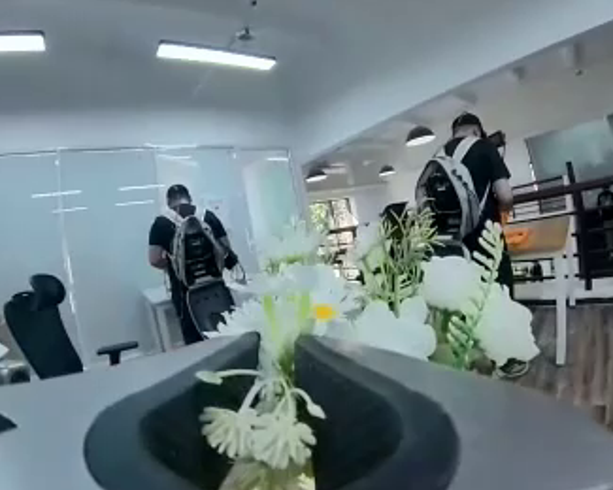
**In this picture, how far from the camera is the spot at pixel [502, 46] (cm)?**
215.2 cm.

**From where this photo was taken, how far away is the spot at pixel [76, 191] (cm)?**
264.7 cm.

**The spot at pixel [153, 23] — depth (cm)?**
241.0 cm.

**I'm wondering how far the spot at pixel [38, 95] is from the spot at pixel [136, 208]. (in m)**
1.893 m.

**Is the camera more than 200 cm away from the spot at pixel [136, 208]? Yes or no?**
Yes.

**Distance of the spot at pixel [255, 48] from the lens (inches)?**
132.1 in.

